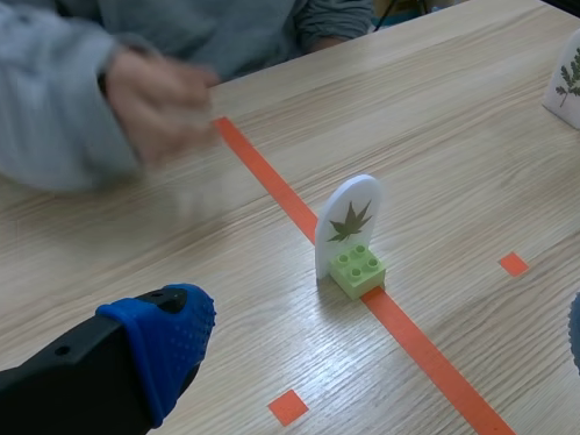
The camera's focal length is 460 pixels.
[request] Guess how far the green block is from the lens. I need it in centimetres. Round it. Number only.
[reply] 35
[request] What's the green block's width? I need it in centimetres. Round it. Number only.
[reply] 4
